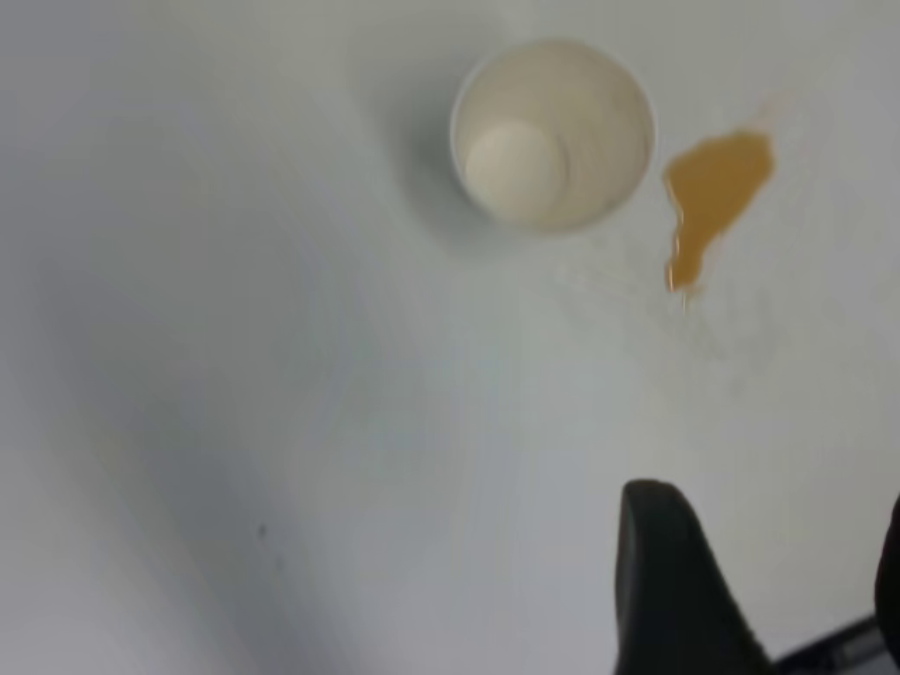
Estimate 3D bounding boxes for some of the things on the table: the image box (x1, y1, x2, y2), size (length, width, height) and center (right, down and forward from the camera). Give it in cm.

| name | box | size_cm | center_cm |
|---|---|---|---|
| white cup | [450, 39, 655, 232] | [11.5, 9.9, 1.9] | [5.9, -11.2, 48.9] |

